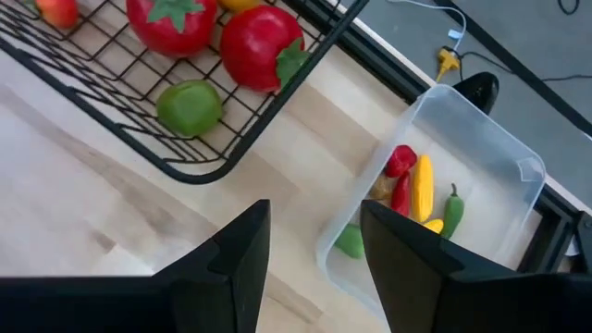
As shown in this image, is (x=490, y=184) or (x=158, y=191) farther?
(x=490, y=184)

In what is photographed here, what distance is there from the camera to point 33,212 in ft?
0.784

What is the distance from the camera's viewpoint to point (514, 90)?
1487 mm

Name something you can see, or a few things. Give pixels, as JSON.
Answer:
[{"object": "wire basket", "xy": [185, 158]}]

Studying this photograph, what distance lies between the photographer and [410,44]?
1.380 m

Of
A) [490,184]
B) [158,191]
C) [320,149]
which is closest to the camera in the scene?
[158,191]

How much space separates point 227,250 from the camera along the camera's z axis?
0.069 m

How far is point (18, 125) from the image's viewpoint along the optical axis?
0.247 metres

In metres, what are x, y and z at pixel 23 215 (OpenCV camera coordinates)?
(-0.216, 0.042, 0.237)

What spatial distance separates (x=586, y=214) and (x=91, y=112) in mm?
439

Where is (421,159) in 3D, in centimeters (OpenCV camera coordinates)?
(12.5, -0.4, 29.5)

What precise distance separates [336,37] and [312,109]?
12.7 cm

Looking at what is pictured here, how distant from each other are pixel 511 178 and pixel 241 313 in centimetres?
30.9

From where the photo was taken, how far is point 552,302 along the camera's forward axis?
0.128ft

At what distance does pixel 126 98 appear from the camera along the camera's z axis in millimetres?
265

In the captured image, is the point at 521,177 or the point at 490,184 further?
the point at 490,184

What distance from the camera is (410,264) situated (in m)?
0.075

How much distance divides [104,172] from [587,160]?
6.744 ft
